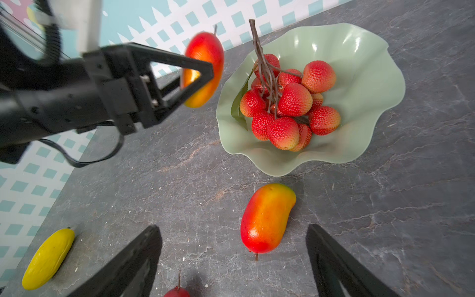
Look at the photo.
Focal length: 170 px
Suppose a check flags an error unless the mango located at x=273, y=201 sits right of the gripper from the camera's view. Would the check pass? yes
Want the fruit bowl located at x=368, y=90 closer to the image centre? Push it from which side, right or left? right
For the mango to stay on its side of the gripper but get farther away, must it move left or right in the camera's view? right
